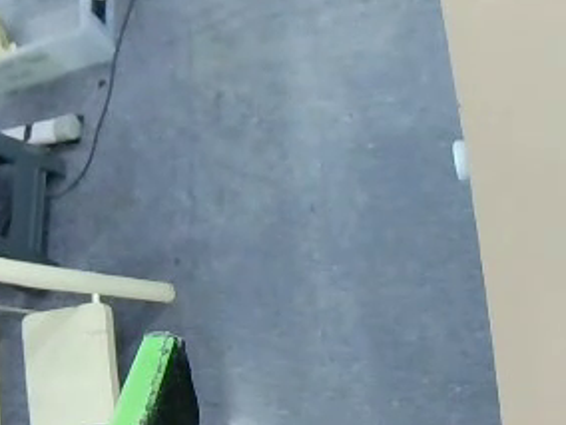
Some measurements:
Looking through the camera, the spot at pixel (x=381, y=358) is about 134 centimetres away.
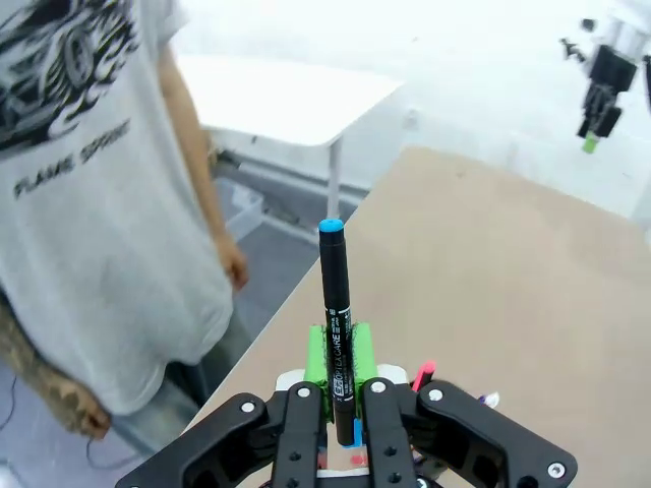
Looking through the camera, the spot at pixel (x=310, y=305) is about 47 centimetres away.
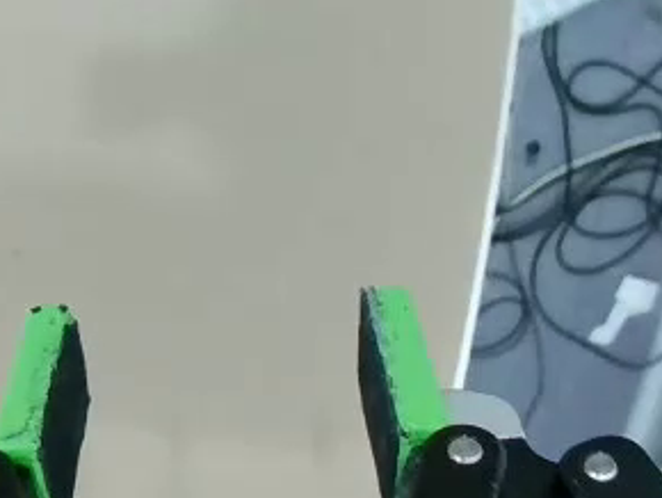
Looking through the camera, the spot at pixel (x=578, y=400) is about 157 centimetres away.
